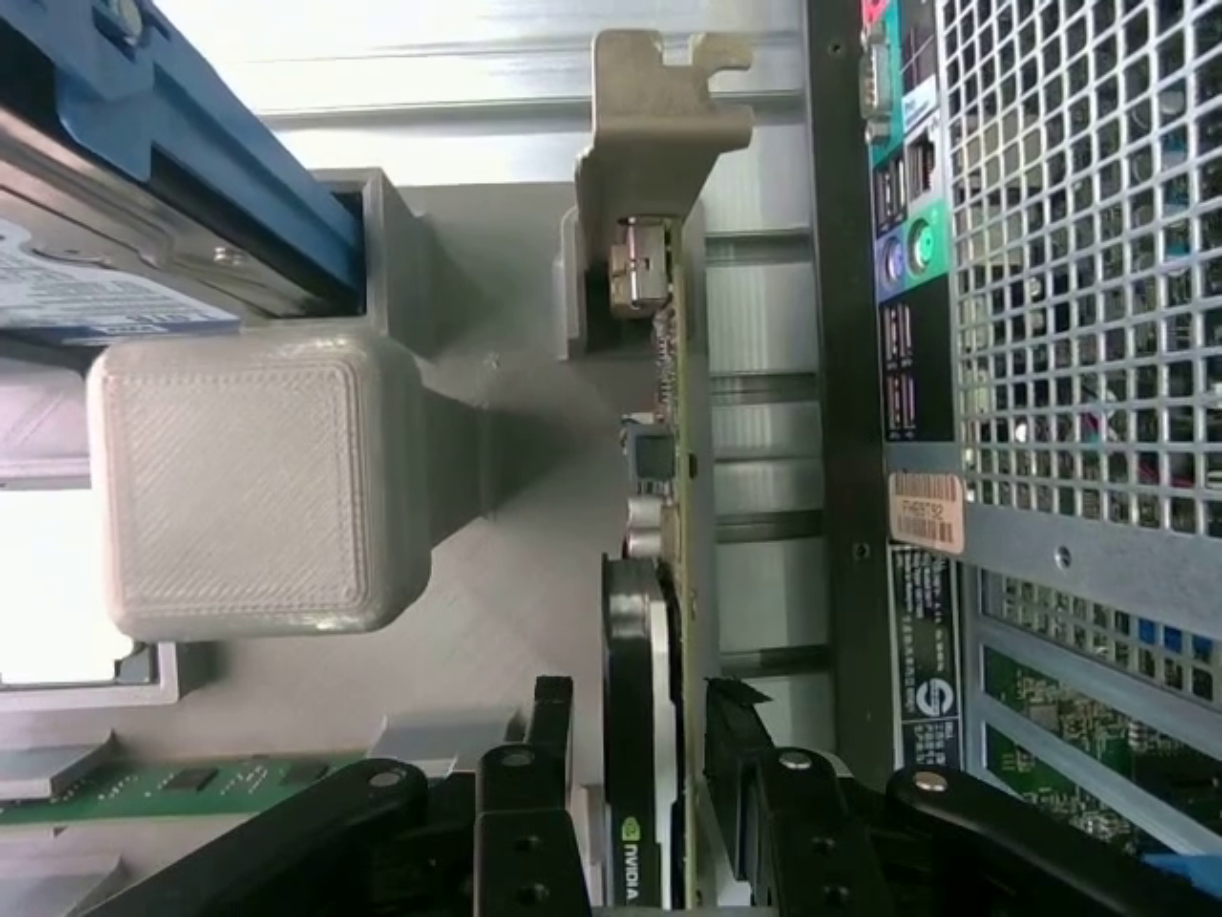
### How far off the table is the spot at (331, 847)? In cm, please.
about 12.4 cm

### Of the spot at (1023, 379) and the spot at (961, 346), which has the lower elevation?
the spot at (961, 346)

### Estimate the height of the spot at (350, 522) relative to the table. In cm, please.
about 14.3 cm

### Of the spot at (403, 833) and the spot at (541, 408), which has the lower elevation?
the spot at (541, 408)

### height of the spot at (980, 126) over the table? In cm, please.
about 7.0 cm

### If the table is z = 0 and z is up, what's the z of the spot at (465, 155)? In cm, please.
about 0.0 cm

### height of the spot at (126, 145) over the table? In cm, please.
about 12.5 cm

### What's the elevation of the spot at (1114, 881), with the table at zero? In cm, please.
about 13.5 cm

